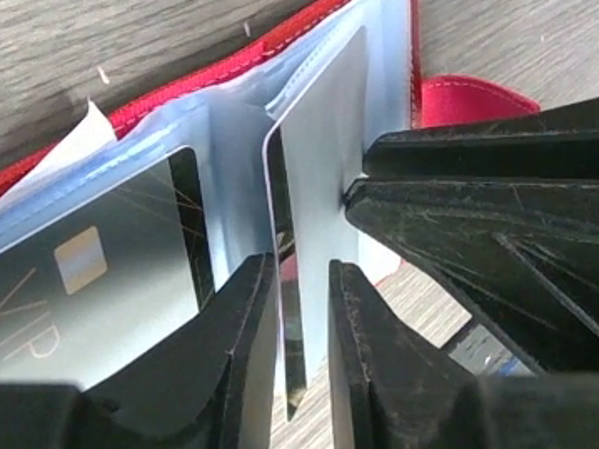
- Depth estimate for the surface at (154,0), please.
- 12.7 cm
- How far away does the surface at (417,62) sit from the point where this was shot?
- 19.3 cm
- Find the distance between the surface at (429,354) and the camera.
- 9.3 cm
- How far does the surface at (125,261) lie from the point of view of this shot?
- 13.3 cm
